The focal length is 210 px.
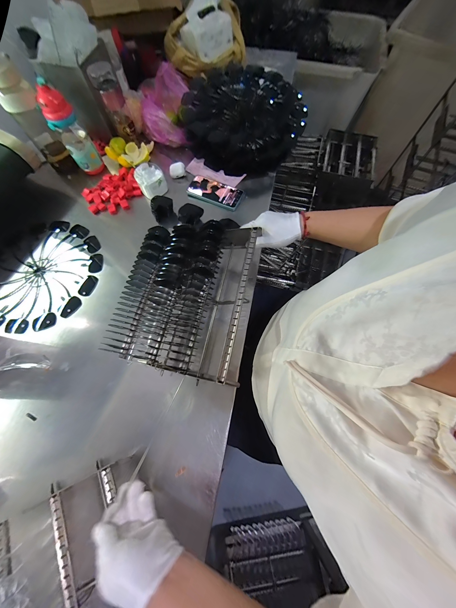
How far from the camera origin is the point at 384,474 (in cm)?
16.5

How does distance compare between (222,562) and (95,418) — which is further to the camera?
(222,562)

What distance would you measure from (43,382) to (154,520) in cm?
37.1

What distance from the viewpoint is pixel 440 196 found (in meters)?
0.255

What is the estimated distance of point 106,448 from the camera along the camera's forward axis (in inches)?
16.66

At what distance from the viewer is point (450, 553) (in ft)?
0.421

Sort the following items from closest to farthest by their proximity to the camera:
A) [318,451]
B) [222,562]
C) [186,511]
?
[318,451]
[186,511]
[222,562]

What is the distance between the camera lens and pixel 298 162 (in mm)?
1114

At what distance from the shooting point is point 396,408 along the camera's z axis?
0.555 feet

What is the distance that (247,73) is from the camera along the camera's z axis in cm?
66.2

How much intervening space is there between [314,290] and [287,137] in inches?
25.59

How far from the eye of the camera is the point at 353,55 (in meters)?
1.219

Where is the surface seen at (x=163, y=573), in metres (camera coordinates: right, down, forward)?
(-0.076, 0.317, 0.248)

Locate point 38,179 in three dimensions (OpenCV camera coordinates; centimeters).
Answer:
(-63.7, -41.7, 70.7)

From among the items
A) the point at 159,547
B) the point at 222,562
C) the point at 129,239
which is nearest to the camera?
the point at 159,547

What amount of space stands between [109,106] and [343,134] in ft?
3.678

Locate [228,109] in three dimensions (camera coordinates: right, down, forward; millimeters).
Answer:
(3, -597, 646)

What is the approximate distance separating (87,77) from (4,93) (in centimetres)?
20.1

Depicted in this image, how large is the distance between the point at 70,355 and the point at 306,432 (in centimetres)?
52.2

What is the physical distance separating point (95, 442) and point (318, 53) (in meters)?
2.093

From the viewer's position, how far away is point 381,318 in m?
0.208

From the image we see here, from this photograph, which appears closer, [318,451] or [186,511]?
[318,451]

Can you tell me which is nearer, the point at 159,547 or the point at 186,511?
the point at 159,547
